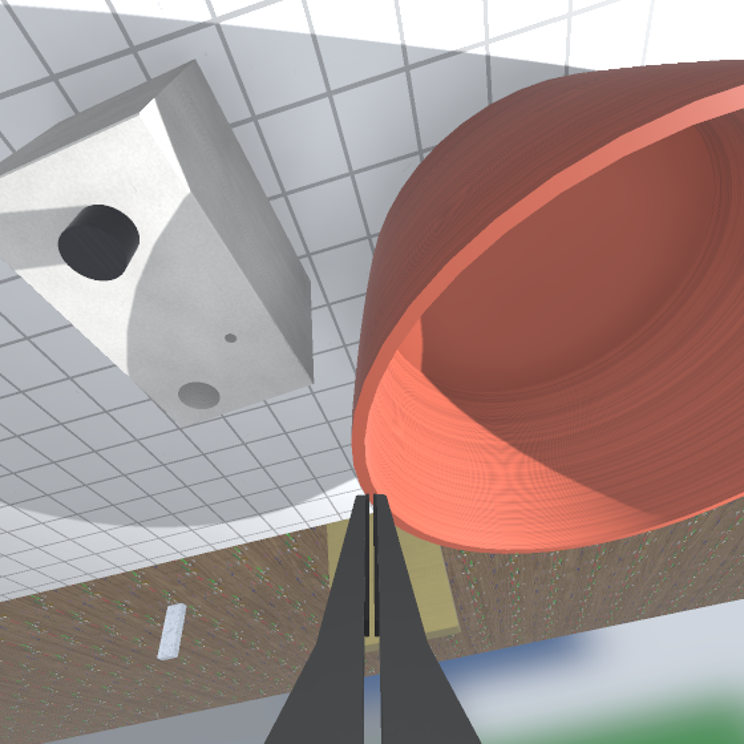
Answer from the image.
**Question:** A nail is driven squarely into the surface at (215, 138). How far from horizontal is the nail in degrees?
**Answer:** 0 degrees

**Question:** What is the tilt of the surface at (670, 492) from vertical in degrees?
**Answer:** 7 degrees

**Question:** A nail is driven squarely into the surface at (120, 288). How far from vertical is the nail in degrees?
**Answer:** 0 degrees

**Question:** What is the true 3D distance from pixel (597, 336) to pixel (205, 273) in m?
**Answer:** 0.25 m

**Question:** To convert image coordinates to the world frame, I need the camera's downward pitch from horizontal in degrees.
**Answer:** 46 degrees

